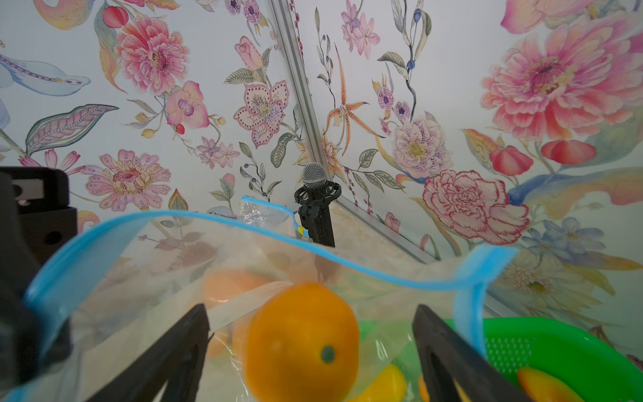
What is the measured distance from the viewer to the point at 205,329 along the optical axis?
3.71 inches

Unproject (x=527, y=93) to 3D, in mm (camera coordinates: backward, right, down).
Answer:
(-243, 231, -100)

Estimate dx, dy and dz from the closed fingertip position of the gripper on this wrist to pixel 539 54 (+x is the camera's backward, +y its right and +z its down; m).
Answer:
(-0.127, 0.223, -0.178)

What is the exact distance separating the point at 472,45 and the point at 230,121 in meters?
0.51

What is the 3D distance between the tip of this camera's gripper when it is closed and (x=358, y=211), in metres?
0.59

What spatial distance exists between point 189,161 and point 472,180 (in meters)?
0.60

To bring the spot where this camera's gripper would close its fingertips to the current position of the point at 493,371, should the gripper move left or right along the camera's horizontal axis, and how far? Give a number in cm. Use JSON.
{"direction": "right", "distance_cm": 4.9}

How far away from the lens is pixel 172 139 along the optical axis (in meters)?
0.53

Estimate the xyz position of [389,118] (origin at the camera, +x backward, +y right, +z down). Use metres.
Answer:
(-0.423, 0.142, -0.130)

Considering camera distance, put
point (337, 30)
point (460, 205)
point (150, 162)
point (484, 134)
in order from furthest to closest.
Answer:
point (150, 162), point (337, 30), point (460, 205), point (484, 134)

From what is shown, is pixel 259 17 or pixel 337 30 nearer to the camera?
pixel 337 30

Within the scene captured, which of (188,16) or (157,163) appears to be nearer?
(188,16)

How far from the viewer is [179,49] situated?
0.47 m

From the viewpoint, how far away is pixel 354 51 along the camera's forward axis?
41.7 centimetres

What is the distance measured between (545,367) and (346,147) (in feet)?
1.60

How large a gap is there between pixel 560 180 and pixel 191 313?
0.37 metres

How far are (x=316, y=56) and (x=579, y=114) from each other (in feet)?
1.49

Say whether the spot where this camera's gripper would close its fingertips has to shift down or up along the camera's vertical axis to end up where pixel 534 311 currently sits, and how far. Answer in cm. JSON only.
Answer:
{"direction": "down", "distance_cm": 12.3}

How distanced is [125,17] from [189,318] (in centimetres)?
57.2

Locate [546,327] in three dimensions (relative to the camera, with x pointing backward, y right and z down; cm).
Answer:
(-26.8, 27.6, 15.0)

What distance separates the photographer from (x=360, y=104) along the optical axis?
471mm

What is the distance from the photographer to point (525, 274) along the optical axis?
0.34 metres

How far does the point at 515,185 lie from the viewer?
0.29m

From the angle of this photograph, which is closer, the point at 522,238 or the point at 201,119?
the point at 522,238

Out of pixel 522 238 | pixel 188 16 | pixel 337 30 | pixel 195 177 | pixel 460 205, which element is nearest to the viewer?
pixel 522 238

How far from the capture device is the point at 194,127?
1.778 feet

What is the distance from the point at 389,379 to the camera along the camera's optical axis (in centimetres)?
28.7
